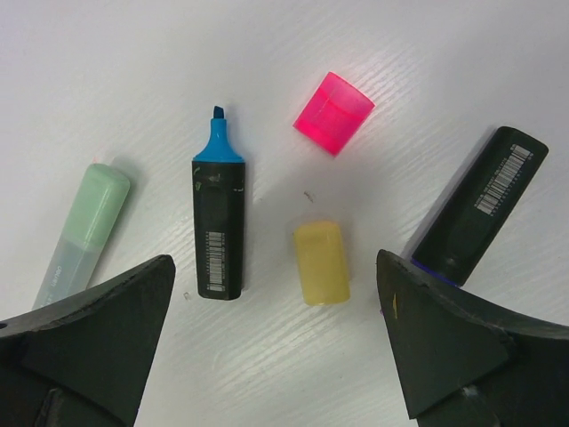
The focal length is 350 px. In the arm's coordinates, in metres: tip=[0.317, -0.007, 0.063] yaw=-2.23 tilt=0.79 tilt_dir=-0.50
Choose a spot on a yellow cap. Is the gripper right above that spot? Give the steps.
Yellow cap: at (321, 258)
Where the gripper would land: (288, 244)
Offset right in the image ≈ 0.019 m
Offset up in the image ≈ -0.005 m
Image right, in the arm's axes = (cos(yaw), sin(yaw)) = (cos(-2.23), sin(-2.23)) = (-0.612, -0.790)
Image up, in the arm's axes = (-sin(yaw), cos(yaw)) = (0.790, -0.612)
Move = offset right · image right + offset up · image up = 0.019 · (-0.612, -0.790) + (-0.005) · (0.790, -0.612) = (-0.016, -0.012) m
Target = tip + move = (0.317, -0.007) + (-0.016, -0.012) = (0.301, -0.019) m
Length of the move = √((-0.016)² + (-0.012)²) = 0.02000 m
Lined up (within 0.02 m)? 0.02000 ≥ 0.02, so no
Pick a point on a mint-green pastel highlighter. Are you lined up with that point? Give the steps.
Mint-green pastel highlighter: at (103, 190)
Where the gripper would land: (288, 244)
Offset right in the image ≈ -0.092 m
Offset up in the image ≈ 0.030 m
Image right, in the arm's axes = (cos(yaw), sin(yaw)) = (cos(-2.23), sin(-2.23)) = (-0.612, -0.790)
Image up, in the arm's axes = (-sin(yaw), cos(yaw)) = (0.790, -0.612)
Move = offset right · image right + offset up · image up = -0.092 · (-0.612, -0.790) + 0.030 · (0.790, -0.612) = (0.080, 0.054) m
Target = tip + move = (0.317, -0.007) + (0.080, 0.054) = (0.397, 0.047) m
Length of the move = √(0.080² + 0.054²) = 0.097 m
Lined up (within 0.02 m)? 0.097 ≥ 0.02, so no
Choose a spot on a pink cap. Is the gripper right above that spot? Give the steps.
Pink cap: at (336, 110)
Where the gripper would land: (288, 244)
Offset right in the image ≈ 0.026 m
Offset up in the image ≈ 0.066 m
Image right, in the arm's axes = (cos(yaw), sin(yaw)) = (cos(-2.23), sin(-2.23)) = (-0.612, -0.790)
Image up, in the arm's axes = (-sin(yaw), cos(yaw)) = (0.790, -0.612)
Move = offset right · image right + offset up · image up = 0.026 · (-0.612, -0.790) + 0.066 · (0.790, -0.612) = (0.036, -0.061) m
Target = tip + move = (0.317, -0.007) + (0.036, -0.061) = (0.353, -0.068) m
Length of the move = √(0.036² + (-0.061)²) = 0.071 m
Lined up (within 0.02 m)? 0.071 ≥ 0.02, so no
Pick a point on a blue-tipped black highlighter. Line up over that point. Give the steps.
Blue-tipped black highlighter: at (218, 166)
Where the gripper would land: (288, 244)
Offset right in the image ≈ -0.031 m
Offset up in the image ≈ 0.040 m
Image right, in the arm's axes = (cos(yaw), sin(yaw)) = (cos(-2.23), sin(-2.23)) = (-0.612, -0.790)
Image up, in the arm's axes = (-sin(yaw), cos(yaw)) = (0.790, -0.612)
Move = offset right · image right + offset up · image up = -0.031 · (-0.612, -0.790) + 0.040 · (0.790, -0.612) = (0.051, 0.000) m
Target = tip + move = (0.317, -0.007) + (0.051, 0.000) = (0.368, -0.007) m
Length of the move = √(0.051² + 0.000²) = 0.051 m
Lined up to begin with (within 0.02 m)? 0.051 ≥ 0.02, so no
